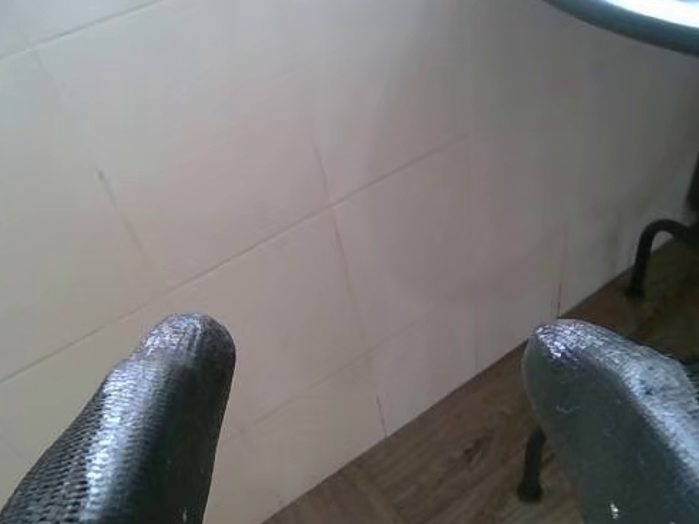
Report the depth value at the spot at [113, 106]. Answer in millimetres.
444 millimetres

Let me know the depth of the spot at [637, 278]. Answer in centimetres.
102.4 centimetres

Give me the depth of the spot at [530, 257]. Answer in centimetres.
88.0 centimetres

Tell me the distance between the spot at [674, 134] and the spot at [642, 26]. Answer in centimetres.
72.2 centimetres

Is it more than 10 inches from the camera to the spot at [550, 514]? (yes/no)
yes

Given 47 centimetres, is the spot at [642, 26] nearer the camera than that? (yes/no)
yes

